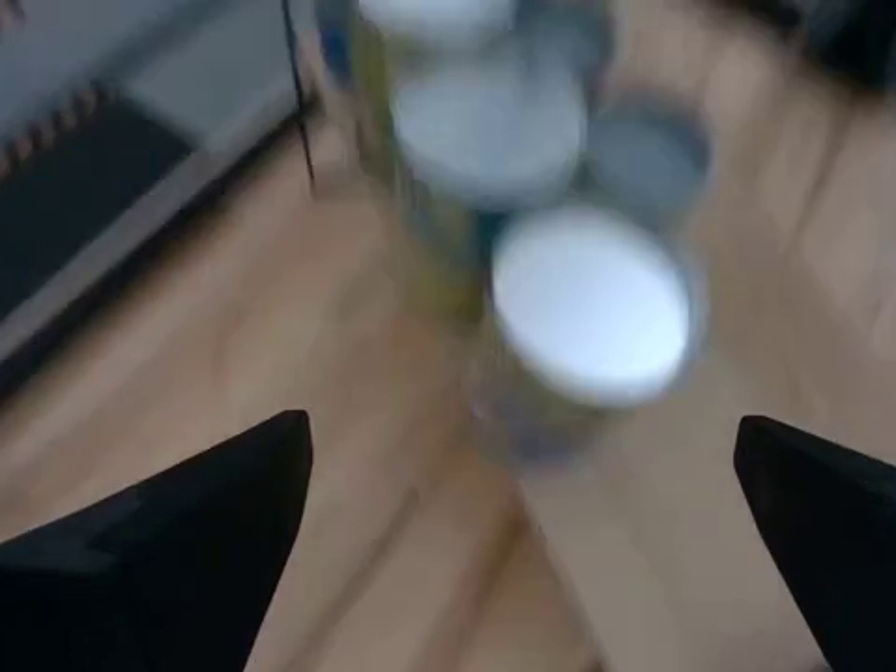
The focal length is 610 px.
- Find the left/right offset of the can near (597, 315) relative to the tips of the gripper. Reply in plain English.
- Should be 0.023 m right.
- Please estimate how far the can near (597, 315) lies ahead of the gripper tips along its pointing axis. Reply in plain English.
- 0.073 m in the pointing direction.
